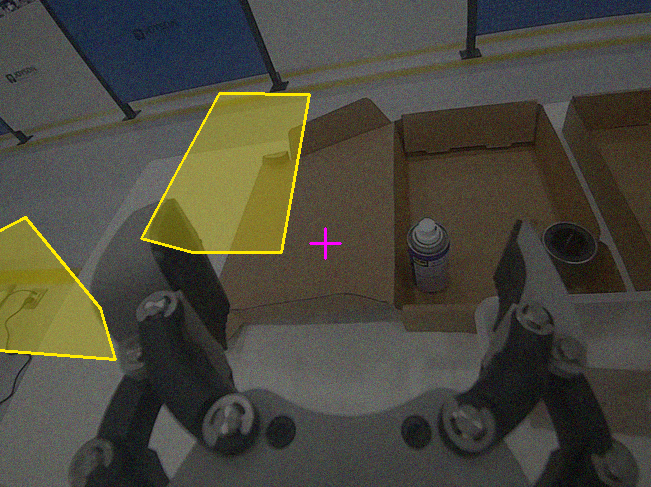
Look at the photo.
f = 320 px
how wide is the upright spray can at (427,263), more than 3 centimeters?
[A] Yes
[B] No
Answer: [A]
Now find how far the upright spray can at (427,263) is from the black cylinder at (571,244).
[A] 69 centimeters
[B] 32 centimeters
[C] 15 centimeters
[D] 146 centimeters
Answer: [C]
